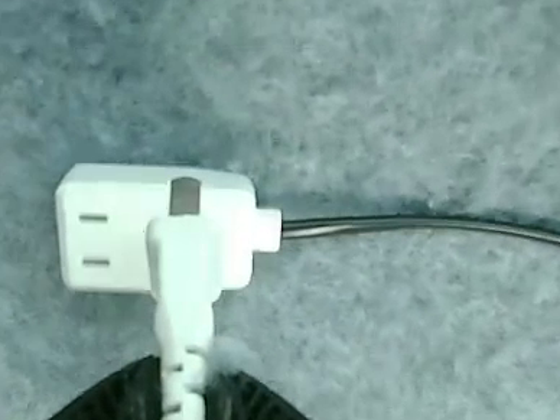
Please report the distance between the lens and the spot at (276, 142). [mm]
170 mm.
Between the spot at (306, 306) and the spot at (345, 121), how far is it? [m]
0.055 m.
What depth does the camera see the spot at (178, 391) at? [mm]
116 mm.
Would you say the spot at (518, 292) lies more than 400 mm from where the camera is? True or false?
False.
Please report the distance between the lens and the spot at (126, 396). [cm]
11.0 cm.
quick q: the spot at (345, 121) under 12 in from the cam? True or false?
True.
